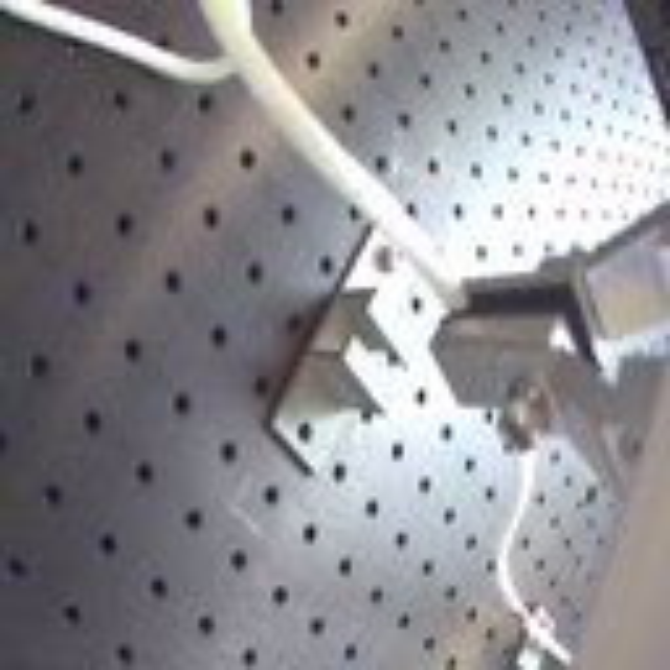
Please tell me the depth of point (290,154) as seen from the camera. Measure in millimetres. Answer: Estimated at 223 millimetres.
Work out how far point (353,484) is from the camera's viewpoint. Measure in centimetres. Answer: Looks like 24.5 centimetres.
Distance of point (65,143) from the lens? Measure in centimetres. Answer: Depth: 17.0 centimetres.
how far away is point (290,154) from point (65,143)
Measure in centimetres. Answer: I get 9.2 centimetres.
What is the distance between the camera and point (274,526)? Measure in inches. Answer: Somewhere near 8.8 inches.
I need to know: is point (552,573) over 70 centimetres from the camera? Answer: no
